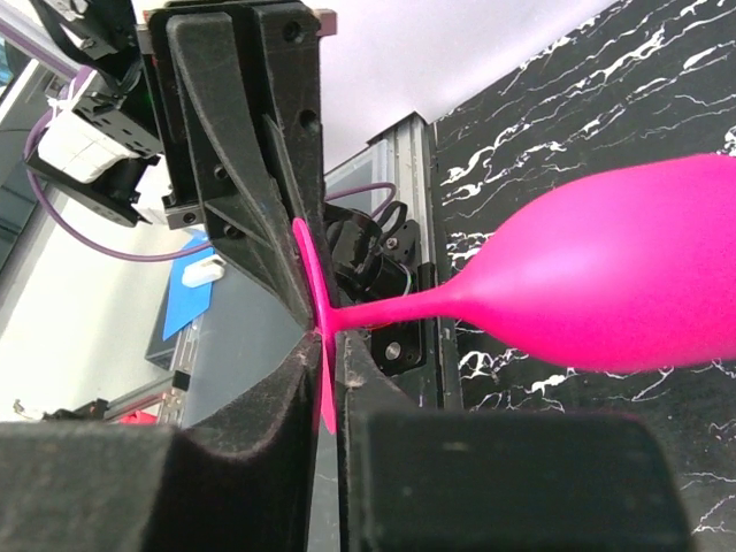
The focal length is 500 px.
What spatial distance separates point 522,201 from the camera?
52.8 centimetres

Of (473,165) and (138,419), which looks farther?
(138,419)

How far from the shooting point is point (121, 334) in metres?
2.27

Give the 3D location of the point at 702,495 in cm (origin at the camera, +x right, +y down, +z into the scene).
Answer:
(21.1, 13.8, 31.6)

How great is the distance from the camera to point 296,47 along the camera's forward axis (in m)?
0.19

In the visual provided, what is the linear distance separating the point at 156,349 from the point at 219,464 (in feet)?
8.29

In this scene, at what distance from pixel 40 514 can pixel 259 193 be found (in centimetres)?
16.8

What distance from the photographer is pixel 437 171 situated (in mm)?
647

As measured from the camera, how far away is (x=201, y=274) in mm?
953

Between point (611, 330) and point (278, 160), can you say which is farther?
point (278, 160)

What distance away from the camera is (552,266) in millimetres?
169

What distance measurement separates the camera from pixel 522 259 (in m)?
0.17

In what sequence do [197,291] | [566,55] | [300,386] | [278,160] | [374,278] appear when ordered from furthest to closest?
1. [197,291]
2. [566,55]
3. [374,278]
4. [278,160]
5. [300,386]

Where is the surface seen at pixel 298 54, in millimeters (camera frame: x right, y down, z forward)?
(-26, -84, 188)

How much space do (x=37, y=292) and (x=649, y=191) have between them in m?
2.41

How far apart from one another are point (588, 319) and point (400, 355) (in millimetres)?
377

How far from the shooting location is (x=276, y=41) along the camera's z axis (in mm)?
183

